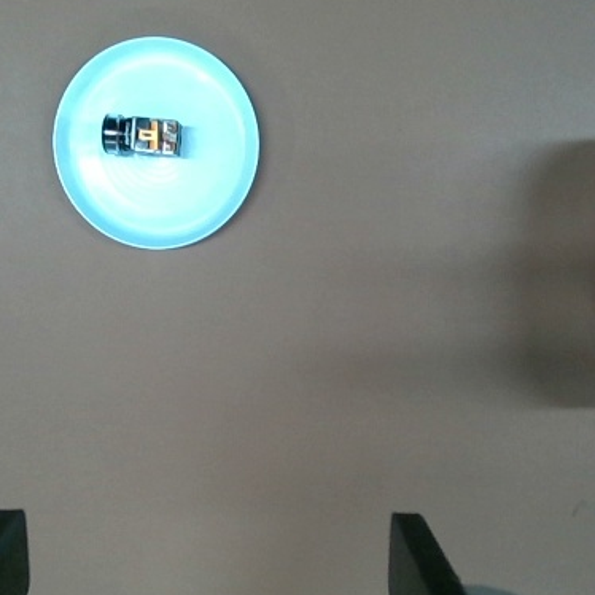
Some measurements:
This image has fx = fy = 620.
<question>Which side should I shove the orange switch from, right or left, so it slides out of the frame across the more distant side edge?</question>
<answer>Left.</answer>
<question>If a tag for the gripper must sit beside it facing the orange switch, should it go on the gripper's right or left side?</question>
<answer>Left.</answer>
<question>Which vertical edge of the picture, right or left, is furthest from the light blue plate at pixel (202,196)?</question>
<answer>Right.</answer>
